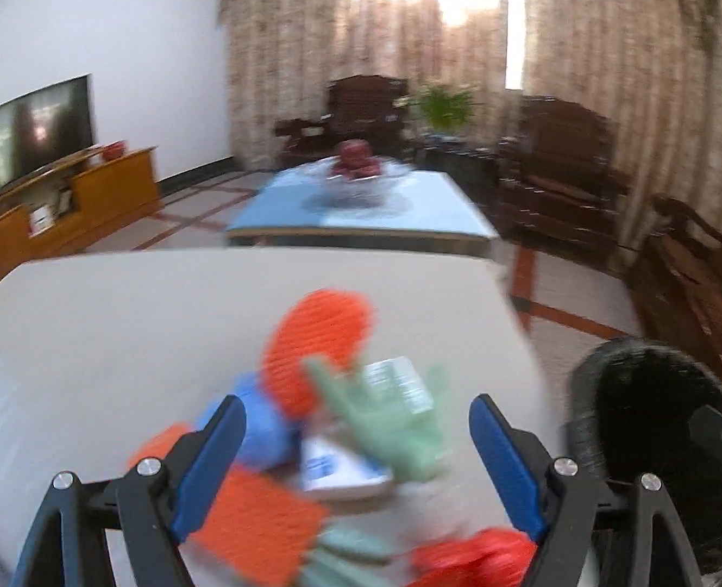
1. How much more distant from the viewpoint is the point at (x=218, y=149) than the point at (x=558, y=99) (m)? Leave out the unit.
1.55
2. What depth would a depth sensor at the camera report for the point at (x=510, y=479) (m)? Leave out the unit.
0.07
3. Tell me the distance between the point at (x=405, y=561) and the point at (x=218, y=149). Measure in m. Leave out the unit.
4.07
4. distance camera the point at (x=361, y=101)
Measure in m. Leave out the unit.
2.45
